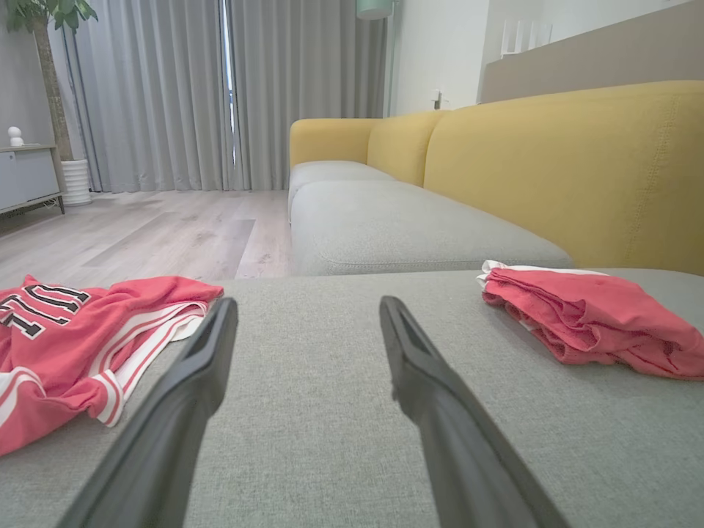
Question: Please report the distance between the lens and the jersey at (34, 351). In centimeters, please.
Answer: 23.3 cm.

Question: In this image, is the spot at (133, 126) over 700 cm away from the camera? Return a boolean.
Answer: False

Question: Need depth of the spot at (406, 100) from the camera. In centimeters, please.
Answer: 294.4 cm.

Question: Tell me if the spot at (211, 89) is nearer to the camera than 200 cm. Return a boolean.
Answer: False

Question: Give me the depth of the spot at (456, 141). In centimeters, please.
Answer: 144.7 cm.

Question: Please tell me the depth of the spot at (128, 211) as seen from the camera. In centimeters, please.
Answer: 259.6 cm.

